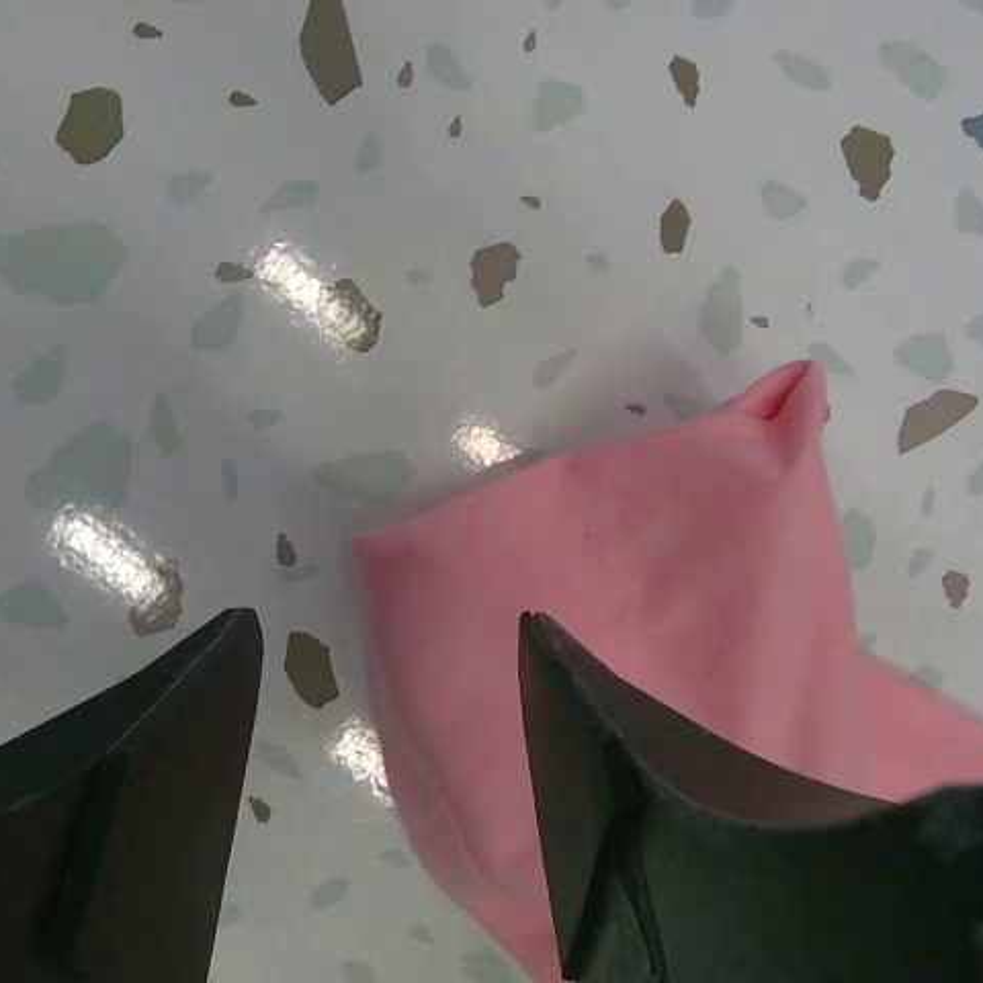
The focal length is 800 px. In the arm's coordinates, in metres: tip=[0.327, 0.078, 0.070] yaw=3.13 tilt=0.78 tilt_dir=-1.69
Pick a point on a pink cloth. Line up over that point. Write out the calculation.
Pink cloth: at (685, 547)
Going straight down, the gripper lands at: (373, 581)
Offset right in the picture ≈ 0.074 m
Offset up in the picture ≈ 0.010 m
Picture right, in the arm's axes = (cos(yaw), sin(yaw)) = (cos(3.13), sin(3.13)) = (-1.000, 0.012)
Picture up, in the arm's axes = (-sin(yaw), cos(yaw)) = (-0.012, -1.000)
Move = offset right · picture right + offset up · picture up = 0.074 · (-1.000, 0.012) + 0.010 · (-0.012, -1.000) = (-0.074, -0.009) m
Target = tip + move = (0.327, 0.078) + (-0.074, -0.009) = (0.253, 0.069) m
Length of the move = √((-0.074)² + (-0.009)²) = 0.075 m
Already lined up (within 0.02 m)? 0.075 ≥ 0.02, so no
